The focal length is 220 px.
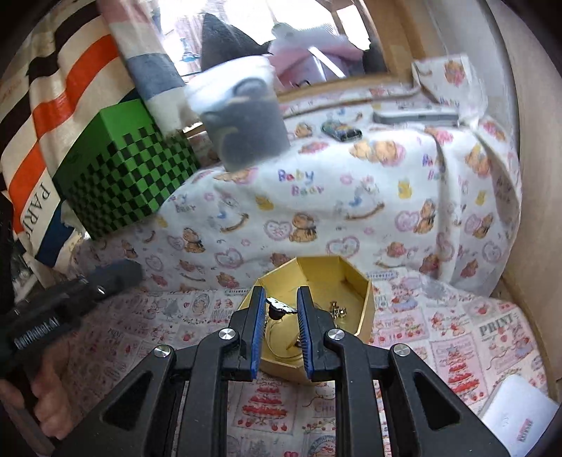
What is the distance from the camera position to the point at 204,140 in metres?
0.28

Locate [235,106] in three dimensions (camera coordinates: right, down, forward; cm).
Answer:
(-4.1, -11.7, 16.5)

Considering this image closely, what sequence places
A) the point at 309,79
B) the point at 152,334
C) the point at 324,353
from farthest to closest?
the point at 309,79
the point at 152,334
the point at 324,353

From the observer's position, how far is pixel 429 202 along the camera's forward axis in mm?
174

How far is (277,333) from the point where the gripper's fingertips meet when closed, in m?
0.10

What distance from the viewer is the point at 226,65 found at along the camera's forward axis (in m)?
0.14

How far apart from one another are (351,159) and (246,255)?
15.4 cm

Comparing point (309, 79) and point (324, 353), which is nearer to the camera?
point (324, 353)

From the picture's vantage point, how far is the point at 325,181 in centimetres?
17.5

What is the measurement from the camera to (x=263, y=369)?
0.539 feet

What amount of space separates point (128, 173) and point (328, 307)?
0.811 feet

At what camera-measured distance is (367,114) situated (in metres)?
0.22

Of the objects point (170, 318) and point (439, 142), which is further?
point (170, 318)

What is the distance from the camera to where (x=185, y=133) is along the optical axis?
0.916 feet

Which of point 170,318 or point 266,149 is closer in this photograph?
point 266,149

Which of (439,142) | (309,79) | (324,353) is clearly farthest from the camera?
(309,79)

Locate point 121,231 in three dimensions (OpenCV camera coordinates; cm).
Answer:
(-23.3, -0.8, 25.2)

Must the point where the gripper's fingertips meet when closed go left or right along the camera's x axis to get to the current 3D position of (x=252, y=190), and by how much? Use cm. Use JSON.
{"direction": "left", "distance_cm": 2.8}

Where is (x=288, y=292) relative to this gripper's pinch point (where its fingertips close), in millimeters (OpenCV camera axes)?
(7, 28, 116)

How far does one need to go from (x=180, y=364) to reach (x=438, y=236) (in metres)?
0.25

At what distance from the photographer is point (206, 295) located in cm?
28.5

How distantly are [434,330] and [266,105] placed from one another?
26.4 centimetres

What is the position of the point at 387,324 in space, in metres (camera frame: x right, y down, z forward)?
(0.101, 0.083, 0.175)

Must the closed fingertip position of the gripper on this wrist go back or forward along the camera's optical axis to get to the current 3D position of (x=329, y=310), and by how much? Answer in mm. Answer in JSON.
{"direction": "forward", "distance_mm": 75}

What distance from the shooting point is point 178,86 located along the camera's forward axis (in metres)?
0.19

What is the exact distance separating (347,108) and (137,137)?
0.25m

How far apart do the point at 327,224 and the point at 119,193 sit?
0.748 feet
